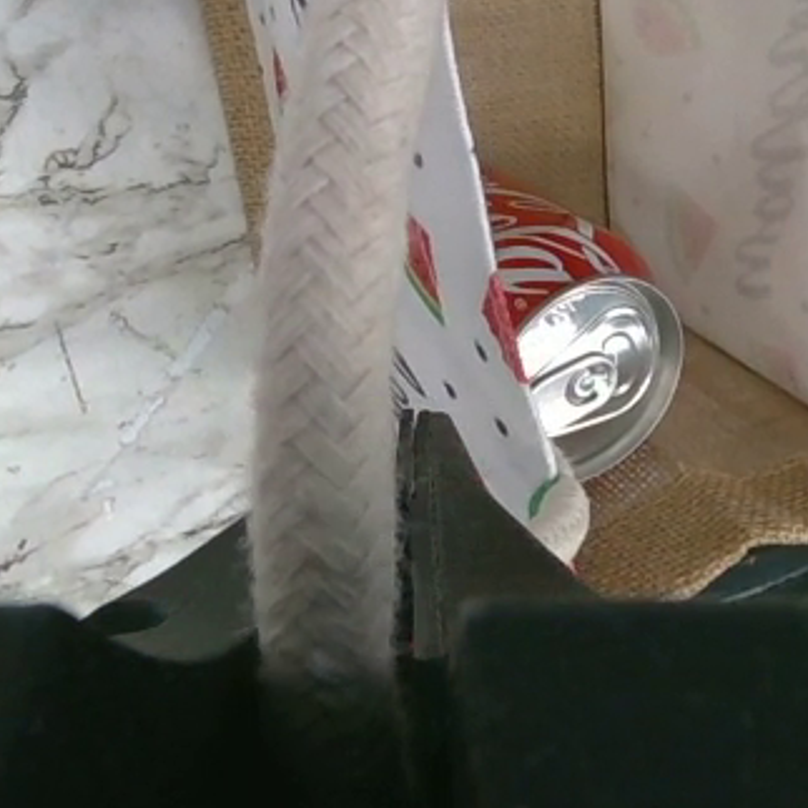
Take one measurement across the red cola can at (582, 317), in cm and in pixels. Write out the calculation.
Actual size ≈ 7.1 cm
Edges: (513, 184), (645, 438)
Apparent size = √((645 - 513)² + (438 - 184)²) = 286 px
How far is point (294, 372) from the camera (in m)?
0.07
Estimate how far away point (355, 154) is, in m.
0.07
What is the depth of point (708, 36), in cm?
28.8
